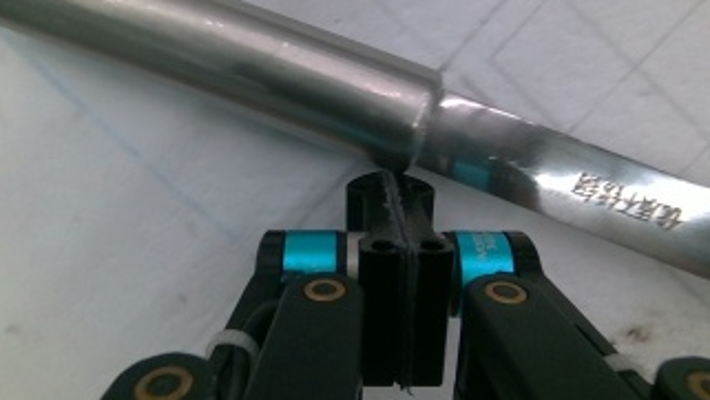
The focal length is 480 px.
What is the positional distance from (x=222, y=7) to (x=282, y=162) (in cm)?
3.6

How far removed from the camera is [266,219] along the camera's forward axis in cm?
11.6

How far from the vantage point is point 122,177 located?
0.12 m

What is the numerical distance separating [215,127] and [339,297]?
0.06 meters

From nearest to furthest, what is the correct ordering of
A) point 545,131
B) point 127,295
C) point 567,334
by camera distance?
point 567,334 < point 545,131 < point 127,295

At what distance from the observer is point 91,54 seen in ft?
0.34

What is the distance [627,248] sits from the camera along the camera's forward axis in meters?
0.11

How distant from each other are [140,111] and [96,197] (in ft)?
0.08

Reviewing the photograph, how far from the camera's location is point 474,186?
0.325 feet

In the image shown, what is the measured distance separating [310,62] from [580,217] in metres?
0.07

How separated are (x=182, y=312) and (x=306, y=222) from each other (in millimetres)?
41

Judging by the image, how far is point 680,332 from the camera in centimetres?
11.5

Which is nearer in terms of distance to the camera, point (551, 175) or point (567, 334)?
point (567, 334)

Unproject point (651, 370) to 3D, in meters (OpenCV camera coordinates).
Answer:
(0.070, 0.041, 0.117)

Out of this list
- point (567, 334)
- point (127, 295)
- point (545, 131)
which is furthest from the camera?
point (127, 295)

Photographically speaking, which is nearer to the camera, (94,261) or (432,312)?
(432,312)

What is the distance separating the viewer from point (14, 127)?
0.382 feet

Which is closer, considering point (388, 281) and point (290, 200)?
point (388, 281)

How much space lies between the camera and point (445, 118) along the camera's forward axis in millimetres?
93

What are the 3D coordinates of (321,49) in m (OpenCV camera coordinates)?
(-0.007, -0.030, 0.095)

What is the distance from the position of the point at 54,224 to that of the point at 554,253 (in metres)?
0.12

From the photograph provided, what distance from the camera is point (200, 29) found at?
0.10m

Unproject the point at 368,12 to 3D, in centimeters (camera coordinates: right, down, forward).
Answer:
(0.3, -4.2, 10.6)
